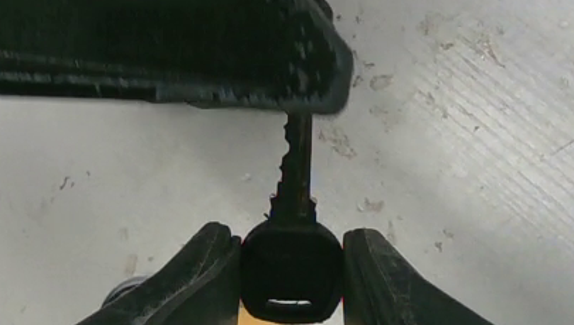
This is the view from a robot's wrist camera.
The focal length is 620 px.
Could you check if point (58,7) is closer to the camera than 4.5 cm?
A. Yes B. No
B.
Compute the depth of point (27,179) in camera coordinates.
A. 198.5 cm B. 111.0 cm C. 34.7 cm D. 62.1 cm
C.
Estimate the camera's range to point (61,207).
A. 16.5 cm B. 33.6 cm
B.
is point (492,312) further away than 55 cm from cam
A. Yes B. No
B.
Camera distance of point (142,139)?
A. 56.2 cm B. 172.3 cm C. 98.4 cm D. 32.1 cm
D.
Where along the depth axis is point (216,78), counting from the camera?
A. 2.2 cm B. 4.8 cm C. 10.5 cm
C.
